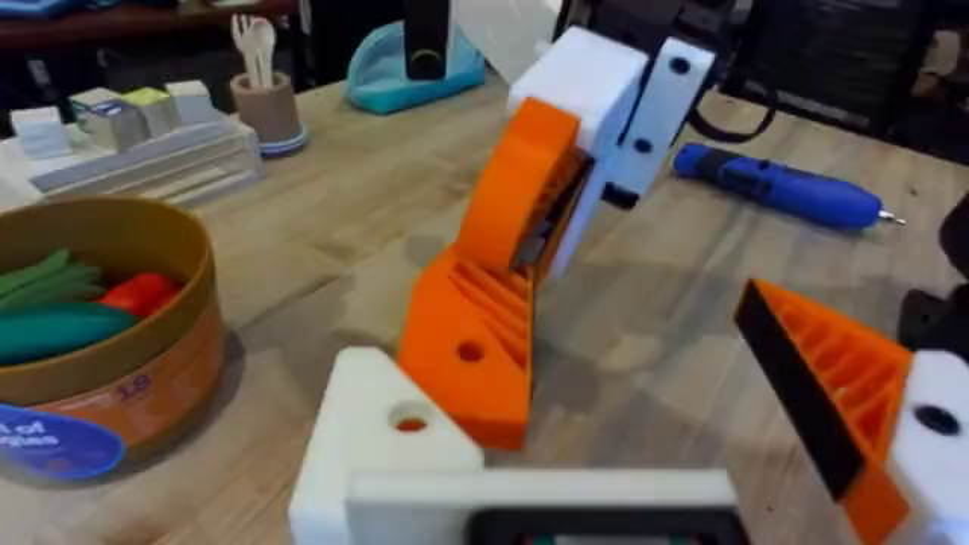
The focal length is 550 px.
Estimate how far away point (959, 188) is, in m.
0.686
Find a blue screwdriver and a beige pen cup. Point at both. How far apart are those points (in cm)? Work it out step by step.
Blue screwdriver: at (822, 199), depth ≈ 55.5 cm
Beige pen cup: at (264, 105), depth ≈ 54.8 cm
Difference across the image ≈ 56.7 cm
Depth difference = 55.5 - 54.8 = 0.7 cm
Total distance = √(difference across the image² + depth difference²) = √(56.7² + 0.7²) = 56.7 cm
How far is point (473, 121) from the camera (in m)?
0.697
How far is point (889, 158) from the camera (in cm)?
73.9
